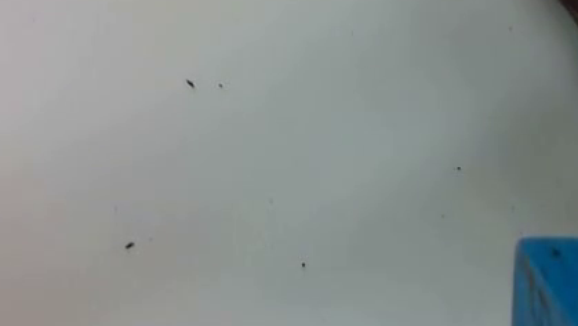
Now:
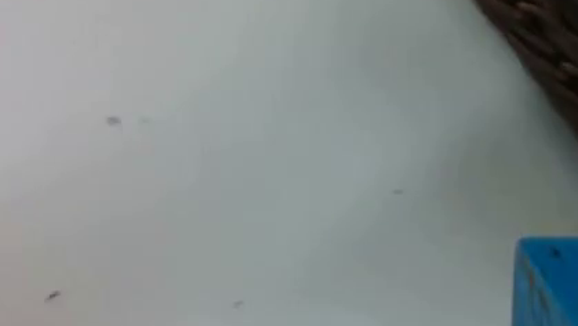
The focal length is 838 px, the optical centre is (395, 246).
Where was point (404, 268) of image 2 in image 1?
[456, 246]
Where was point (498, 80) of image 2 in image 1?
[556, 67]
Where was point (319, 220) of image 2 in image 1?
[375, 195]
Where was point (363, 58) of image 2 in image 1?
[425, 39]
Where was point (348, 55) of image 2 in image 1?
[410, 35]
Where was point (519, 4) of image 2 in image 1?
out of view
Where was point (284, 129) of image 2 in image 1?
[345, 104]
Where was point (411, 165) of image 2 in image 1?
[467, 145]
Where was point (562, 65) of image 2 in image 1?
out of view
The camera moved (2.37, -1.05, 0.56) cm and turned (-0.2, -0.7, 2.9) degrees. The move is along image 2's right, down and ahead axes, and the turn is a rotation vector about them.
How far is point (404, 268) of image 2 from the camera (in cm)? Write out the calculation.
Same point in image 1: (456, 246)
Lens distortion: small
With the camera's turn undone = (456, 246) rotated by (0.2, 0.7, -2.9) degrees = (466, 240)
Shift in x = 466 - 404 = 62 px
Pixels from centre = 466 - 395 = 71 px
Depth = (focal length * move right - pixels from centre * move ahead) / shift = (838 * 2.37 - 71 * 0.56) / 62 = (1986.06 - 39.76) / 62 = 1946.3 / 62 = 31.4 cm
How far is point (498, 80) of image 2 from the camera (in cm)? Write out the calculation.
Same point in image 1: (556, 67)
Lens distortion: small
With the camera's turn undone = (556, 67) rotated by (0.2, 0.7, -2.9) degrees = (557, 55)
Shift in x = 557 - 498 = 59 px
Pixels from centre = 557 - 395 = 162 px
Depth = (focal length * move right - pixels from centre * move ahead) / shift = (838 * 2.37 - 162 * 0.56) / 59 = (1986.06 - 90.72) / 59 = 1895.34 / 59 = 32.1 cm
